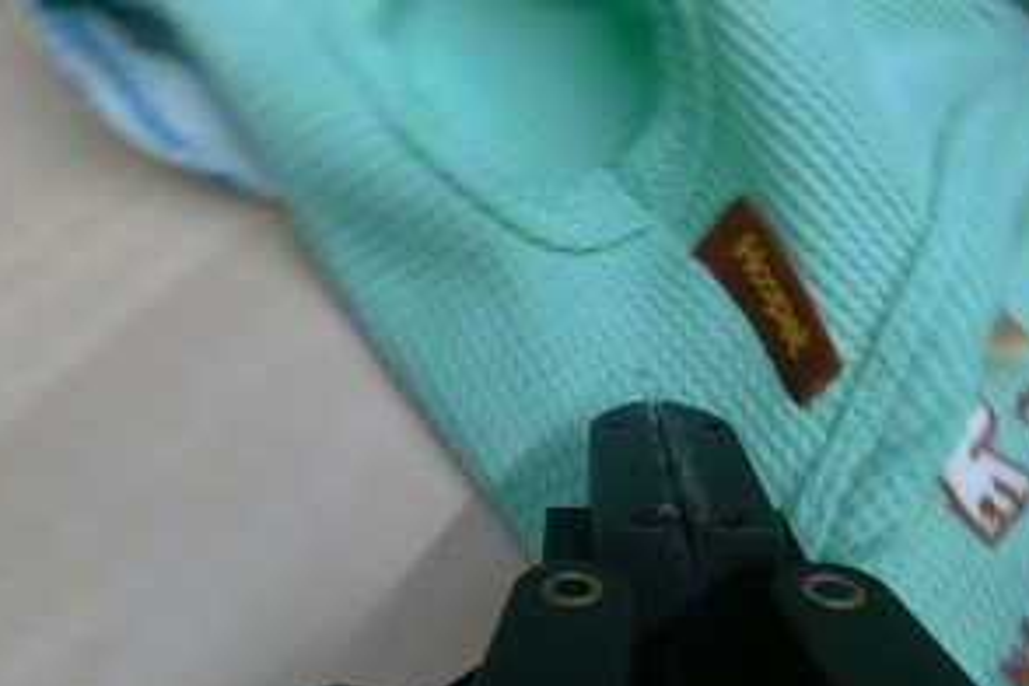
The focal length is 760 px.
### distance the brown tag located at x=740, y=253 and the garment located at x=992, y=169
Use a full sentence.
A string stretched from the brown tag located at x=740, y=253 to the garment located at x=992, y=169 would measure 57 millimeters.

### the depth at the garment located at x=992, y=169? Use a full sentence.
The camera sees the garment located at x=992, y=169 at a depth of 130 millimeters.

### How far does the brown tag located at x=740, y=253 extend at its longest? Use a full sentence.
Lengthwise, the brown tag located at x=740, y=253 comes in at around 28 millimeters.

